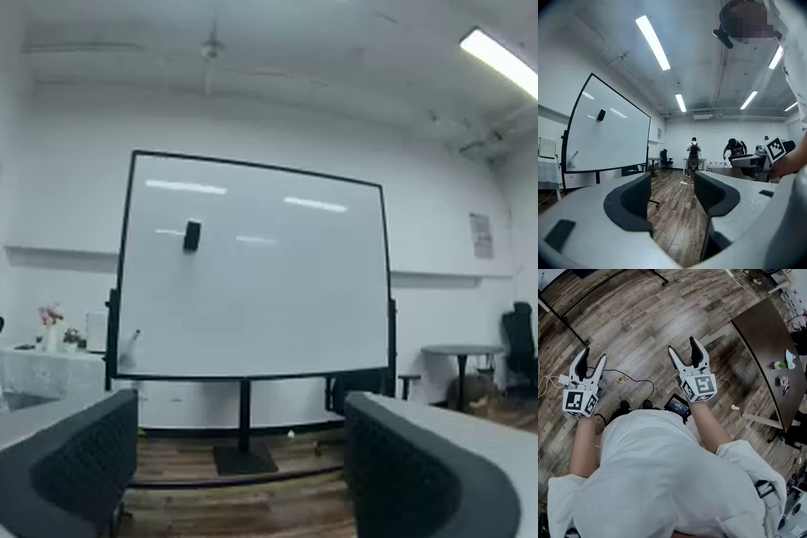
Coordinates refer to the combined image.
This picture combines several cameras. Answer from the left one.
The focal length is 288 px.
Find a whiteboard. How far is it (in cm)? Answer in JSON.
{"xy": [254, 270], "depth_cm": 117.8}
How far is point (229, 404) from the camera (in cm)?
232.2
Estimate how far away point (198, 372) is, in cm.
105.3
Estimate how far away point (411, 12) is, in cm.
178.9
